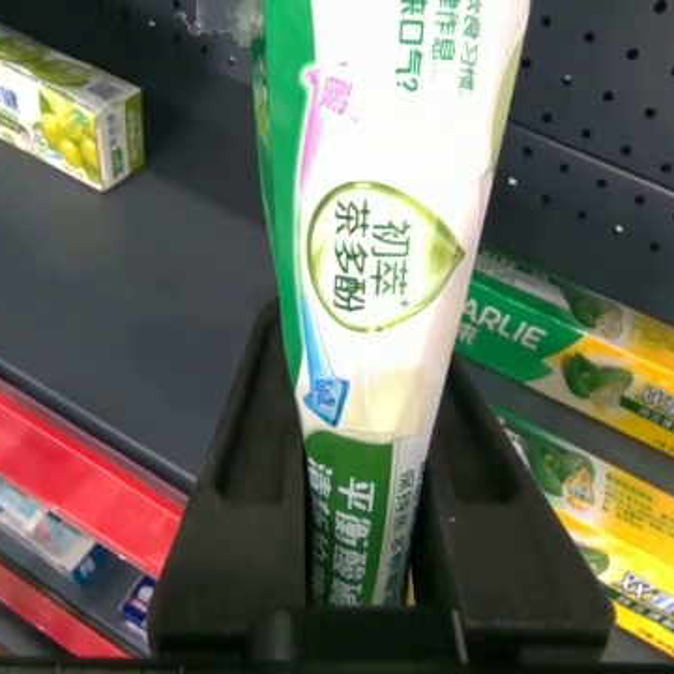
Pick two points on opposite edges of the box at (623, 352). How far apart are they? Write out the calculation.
Physical span ≈ 5.6 cm
Opposite edges: (594, 418), (640, 315)
Span in the image = √((640 - 594)² + (418 - 315)²) = 113 px
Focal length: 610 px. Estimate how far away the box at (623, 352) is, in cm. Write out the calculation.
Depth = focal length × physical span / span in the image = 610 × 5.6 / 113 = 30.2 cm
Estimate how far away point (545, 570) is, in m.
0.073
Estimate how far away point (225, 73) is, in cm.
46.1
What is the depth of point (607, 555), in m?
0.223
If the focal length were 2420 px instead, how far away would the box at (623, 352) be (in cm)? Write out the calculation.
Depth = focal length × physical span / span in the image = 2420 × 5.6 / 113 = 119.9 cm
